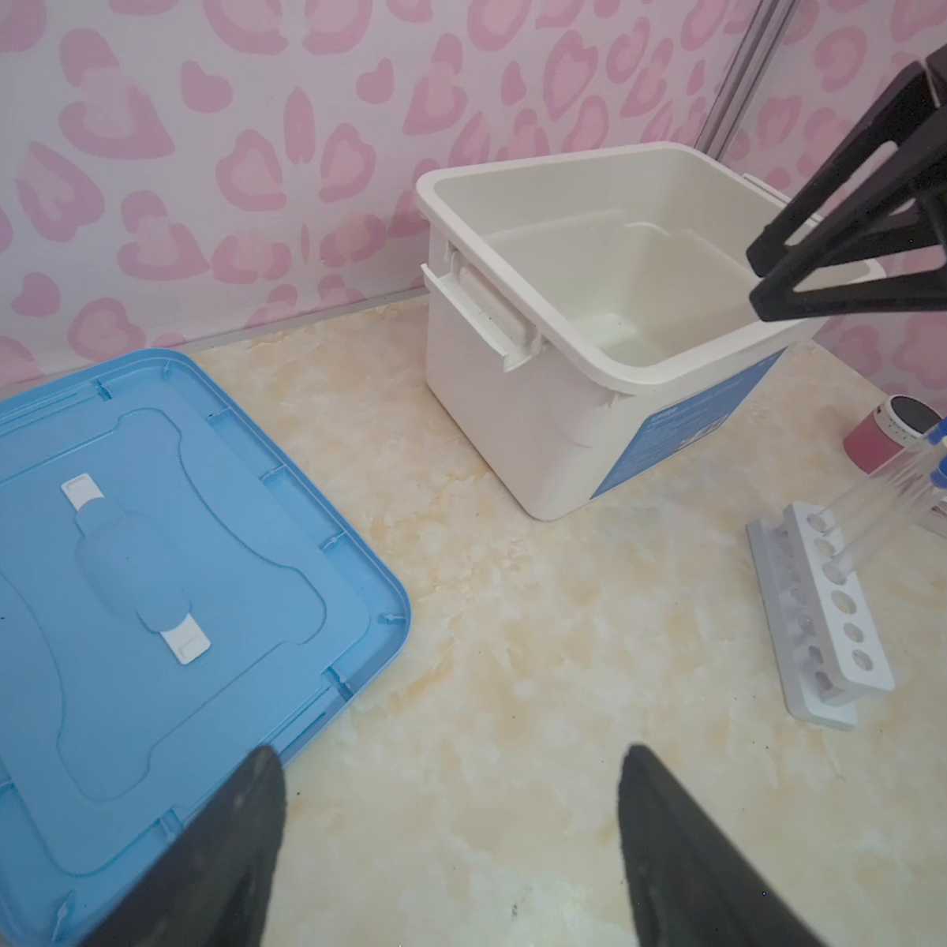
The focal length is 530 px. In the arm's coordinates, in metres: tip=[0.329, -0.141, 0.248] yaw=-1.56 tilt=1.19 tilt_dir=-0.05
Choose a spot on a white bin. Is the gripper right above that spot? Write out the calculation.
White bin: pixel (529, 427)
Spot straight below the gripper: (368, 903)
Offset right in the image ~ 0.089 m
Offset up in the image ~ 0.250 m
Image right, in the arm's axes = (cos(yaw), sin(yaw)) = (cos(-1.56), sin(-1.56)) = (0.011, -1.000)
Image up, in the arm's axes = (-sin(yaw), cos(yaw)) = (1.000, 0.011)
Move = offset right * image right + offset up * image up = 0.089 * (0.011, -1.000) + 0.250 * (1.000, 0.011) = (0.251, -0.086) m
Goal = tip + move = (0.329, -0.141) + (0.251, -0.086) = (0.580, -0.227) m
Length of the move = sqrt(0.251**2 + (-0.086)**2) = 0.265 m
Lined up (within 0.02 m)? 0.265 >= 0.02, so no
